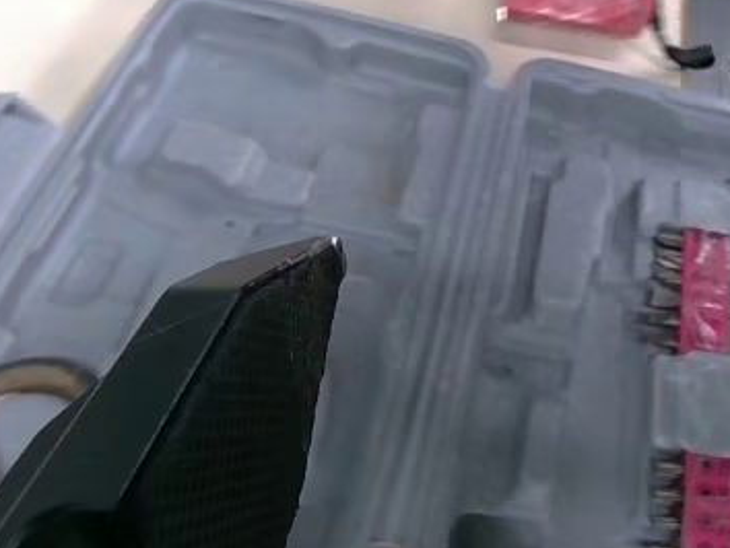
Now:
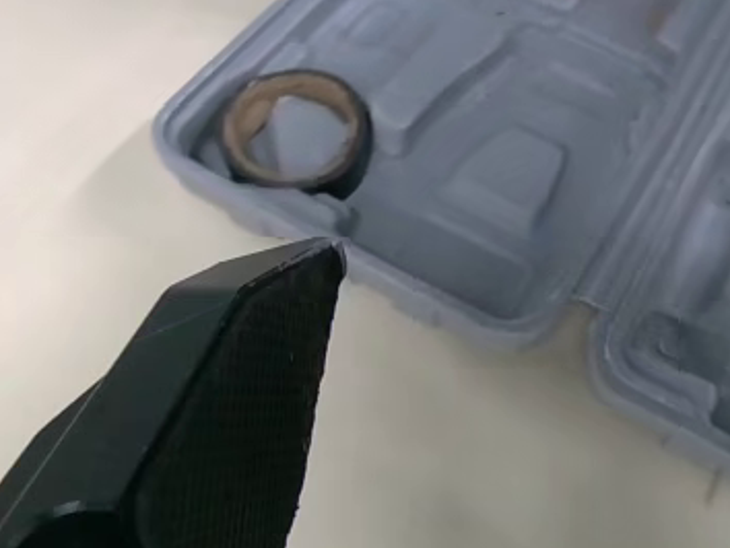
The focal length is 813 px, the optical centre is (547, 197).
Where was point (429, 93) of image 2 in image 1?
hidden
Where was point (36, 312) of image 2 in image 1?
out of view
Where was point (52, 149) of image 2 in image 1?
out of view
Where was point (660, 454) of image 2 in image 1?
out of view
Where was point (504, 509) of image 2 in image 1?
out of view
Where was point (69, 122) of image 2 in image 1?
out of view
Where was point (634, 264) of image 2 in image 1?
[428, 485]
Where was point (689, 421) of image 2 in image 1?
out of view
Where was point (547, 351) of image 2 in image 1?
out of view
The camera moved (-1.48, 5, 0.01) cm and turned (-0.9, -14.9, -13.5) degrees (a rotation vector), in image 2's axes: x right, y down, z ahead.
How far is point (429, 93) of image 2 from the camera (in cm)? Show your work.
Same point in image 1: hidden, so can't triangulate
Depth ≈ 24.2 cm
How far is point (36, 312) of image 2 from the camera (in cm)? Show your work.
Same point in image 1: out of view, so can't triangulate
Depth ≈ 20.1 cm
